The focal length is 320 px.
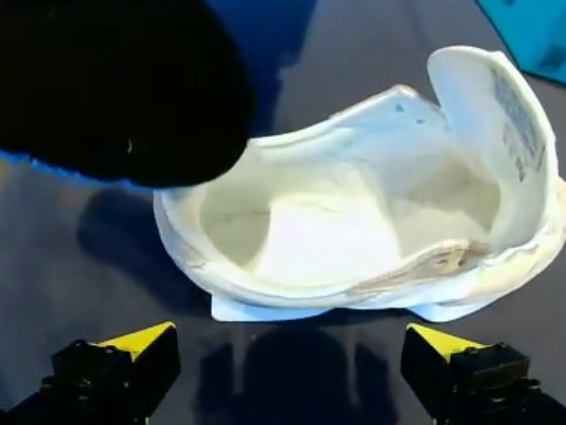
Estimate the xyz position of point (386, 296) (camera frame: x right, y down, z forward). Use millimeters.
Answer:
(47, 38, 135)

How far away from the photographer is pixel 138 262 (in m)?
0.23

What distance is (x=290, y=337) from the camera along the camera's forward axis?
0.20 metres

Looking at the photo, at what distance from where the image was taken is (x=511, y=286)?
0.16m

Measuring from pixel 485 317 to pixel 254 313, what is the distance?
0.566 ft

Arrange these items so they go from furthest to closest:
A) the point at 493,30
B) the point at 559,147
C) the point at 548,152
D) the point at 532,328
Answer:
the point at 493,30 > the point at 559,147 > the point at 532,328 > the point at 548,152

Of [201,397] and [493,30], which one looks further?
[493,30]

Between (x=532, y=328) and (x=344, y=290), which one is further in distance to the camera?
(x=532, y=328)

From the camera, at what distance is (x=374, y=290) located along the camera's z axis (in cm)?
12.0

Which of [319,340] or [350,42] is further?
[350,42]

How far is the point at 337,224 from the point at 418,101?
89mm

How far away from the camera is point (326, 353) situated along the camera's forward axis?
7.72 inches

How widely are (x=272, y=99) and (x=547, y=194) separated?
245 millimetres

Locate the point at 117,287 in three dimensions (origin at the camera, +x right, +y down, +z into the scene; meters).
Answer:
(-0.130, 0.058, 0.219)

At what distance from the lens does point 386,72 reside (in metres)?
0.28

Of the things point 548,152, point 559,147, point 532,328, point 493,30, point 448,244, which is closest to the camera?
point 548,152

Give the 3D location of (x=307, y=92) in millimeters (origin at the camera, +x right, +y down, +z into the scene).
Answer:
(22, -110, 275)

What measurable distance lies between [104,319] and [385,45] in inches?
14.77

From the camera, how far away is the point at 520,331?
18.7 centimetres

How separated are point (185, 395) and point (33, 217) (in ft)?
0.75

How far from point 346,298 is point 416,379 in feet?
0.15

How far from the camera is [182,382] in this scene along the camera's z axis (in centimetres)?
19.3

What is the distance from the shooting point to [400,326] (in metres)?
0.20
